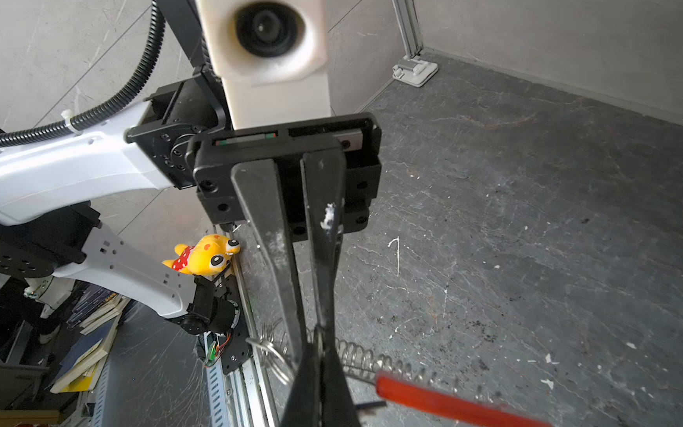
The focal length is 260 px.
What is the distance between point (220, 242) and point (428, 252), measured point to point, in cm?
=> Approximately 48.2 cm.
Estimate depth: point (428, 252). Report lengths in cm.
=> Approximately 45.3 cm.
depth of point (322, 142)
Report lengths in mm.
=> Approximately 120 mm.
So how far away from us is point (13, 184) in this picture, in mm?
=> Approximately 194 mm.
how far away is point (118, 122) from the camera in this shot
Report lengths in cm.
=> Approximately 18.0 cm.
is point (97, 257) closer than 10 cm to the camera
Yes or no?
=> No.
